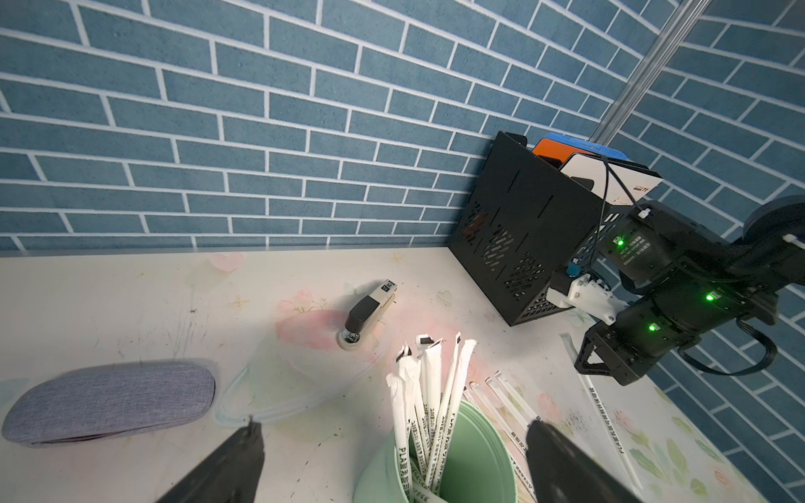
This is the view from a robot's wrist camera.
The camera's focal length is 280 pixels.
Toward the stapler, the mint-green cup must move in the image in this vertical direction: up.
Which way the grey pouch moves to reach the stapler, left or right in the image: right.
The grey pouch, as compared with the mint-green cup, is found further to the left in the image.
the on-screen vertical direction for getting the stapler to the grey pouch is down
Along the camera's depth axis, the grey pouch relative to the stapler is closer.
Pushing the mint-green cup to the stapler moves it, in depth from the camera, farther
